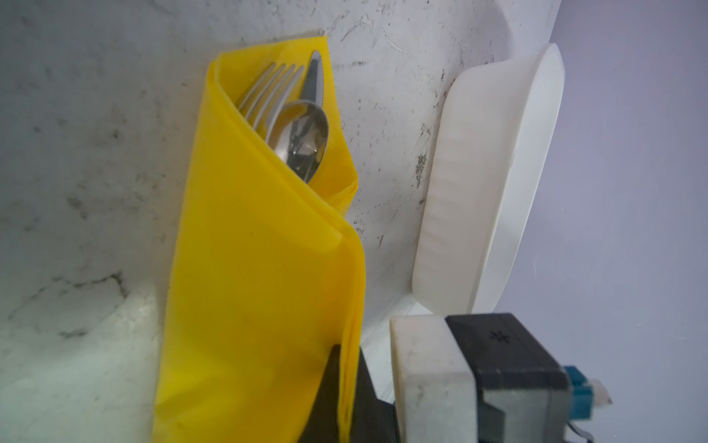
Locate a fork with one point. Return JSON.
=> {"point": [268, 91]}
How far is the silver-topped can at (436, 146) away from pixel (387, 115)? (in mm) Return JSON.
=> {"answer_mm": null}
